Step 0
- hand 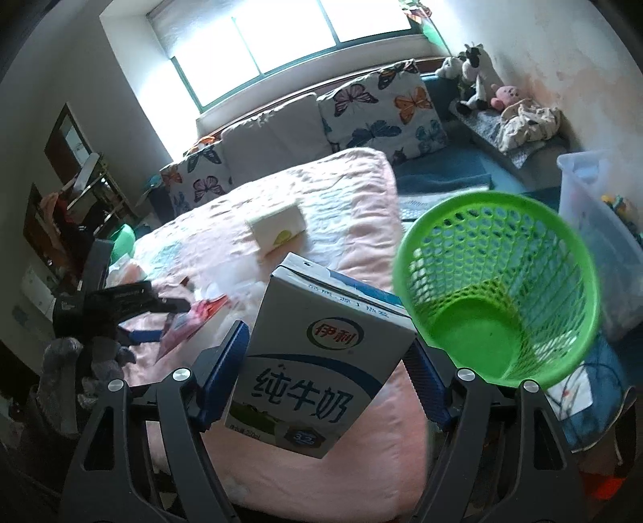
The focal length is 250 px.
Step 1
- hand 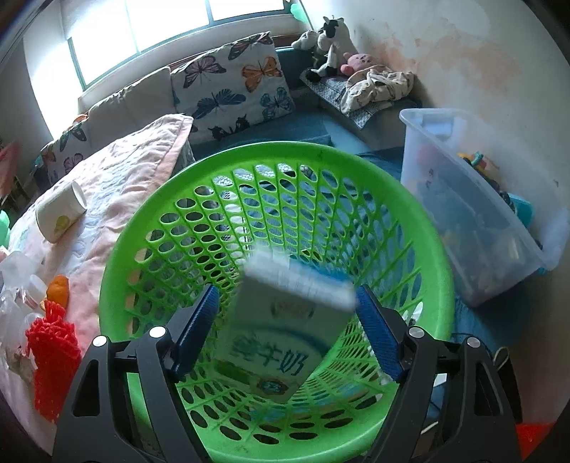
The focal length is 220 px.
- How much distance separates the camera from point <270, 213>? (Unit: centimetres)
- approx. 28.1 cm
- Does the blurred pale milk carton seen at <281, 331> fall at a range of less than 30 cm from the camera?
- yes
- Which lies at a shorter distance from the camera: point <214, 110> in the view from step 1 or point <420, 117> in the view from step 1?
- point <420, 117> in the view from step 1
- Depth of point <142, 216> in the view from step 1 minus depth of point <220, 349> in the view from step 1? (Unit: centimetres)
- approx. 5.9 cm
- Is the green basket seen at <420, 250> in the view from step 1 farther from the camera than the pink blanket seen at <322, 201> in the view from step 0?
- no
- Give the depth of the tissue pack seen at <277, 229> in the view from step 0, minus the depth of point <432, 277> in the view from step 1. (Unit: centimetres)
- 24.2 cm
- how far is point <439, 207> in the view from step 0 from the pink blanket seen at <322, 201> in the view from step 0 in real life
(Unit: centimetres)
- approx. 22.3 cm
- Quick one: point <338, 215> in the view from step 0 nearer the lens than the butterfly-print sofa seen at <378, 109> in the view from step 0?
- yes
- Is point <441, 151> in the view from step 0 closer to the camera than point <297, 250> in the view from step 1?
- no
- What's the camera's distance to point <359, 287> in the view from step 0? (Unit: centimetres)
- approx. 11.3 cm
